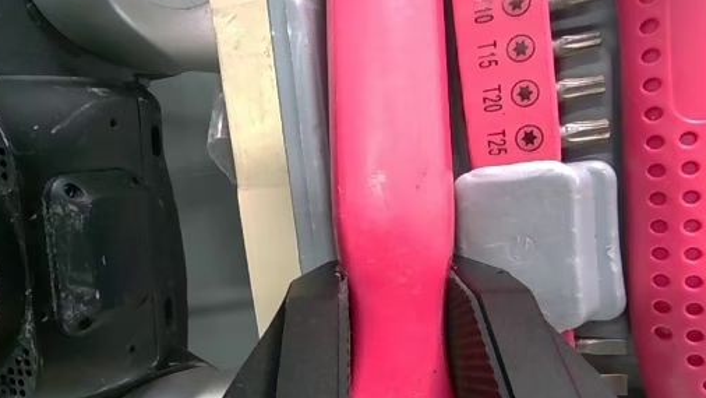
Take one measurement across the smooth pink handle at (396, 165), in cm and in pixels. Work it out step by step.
Physical span: about 2.0 cm
Endpoints: (333, 168), (451, 164)
Span in the image = sqrt((451 - 333)^2 + (168 - 164)^2) = 118 px
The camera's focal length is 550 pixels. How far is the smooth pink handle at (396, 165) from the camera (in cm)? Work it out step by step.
Distance from the camera = focal length * physical span / span in the image = 550 * 2.0 / 118 = 9.3 cm
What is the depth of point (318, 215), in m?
0.110
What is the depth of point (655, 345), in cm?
9.9
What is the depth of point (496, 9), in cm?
10.1
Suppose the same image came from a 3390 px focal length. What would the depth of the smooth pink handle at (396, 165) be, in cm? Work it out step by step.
Distance from the camera = focal length * physical span / span in the image = 3390 * 2.0 / 118 = 57.5 cm
